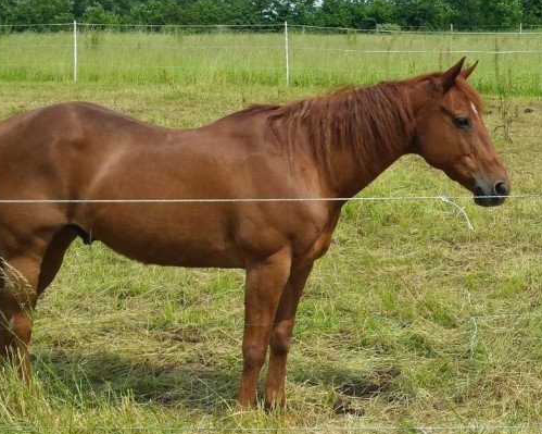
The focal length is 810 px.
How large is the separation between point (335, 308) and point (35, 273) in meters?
2.33

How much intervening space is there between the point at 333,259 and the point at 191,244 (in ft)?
9.15

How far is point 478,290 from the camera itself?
20.5 ft

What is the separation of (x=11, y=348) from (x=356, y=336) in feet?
7.43

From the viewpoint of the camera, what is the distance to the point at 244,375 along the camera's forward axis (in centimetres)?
422

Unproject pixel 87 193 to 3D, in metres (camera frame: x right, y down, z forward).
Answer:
(-0.95, -0.12, 4.24)

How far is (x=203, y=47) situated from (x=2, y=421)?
14.2 metres

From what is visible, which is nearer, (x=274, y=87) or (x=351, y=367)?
(x=351, y=367)

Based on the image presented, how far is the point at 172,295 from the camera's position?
614 cm

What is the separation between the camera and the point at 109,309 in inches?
233

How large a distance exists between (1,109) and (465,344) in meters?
8.37

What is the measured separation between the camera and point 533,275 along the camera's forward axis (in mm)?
6276

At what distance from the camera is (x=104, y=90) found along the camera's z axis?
43.9ft

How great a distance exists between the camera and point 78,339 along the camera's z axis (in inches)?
207

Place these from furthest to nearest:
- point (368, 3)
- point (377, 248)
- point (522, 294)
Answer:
point (368, 3), point (377, 248), point (522, 294)

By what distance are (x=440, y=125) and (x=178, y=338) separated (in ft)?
7.68

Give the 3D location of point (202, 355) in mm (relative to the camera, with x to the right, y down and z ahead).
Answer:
(-436, 880, 5207)

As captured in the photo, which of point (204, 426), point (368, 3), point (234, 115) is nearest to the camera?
point (204, 426)

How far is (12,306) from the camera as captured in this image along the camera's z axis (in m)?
4.35

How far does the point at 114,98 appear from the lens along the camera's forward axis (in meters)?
12.4

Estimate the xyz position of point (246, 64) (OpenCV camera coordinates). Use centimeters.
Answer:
(-48, -291, 1552)

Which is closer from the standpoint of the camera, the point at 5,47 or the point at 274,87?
the point at 274,87

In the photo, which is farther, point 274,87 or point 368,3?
point 368,3
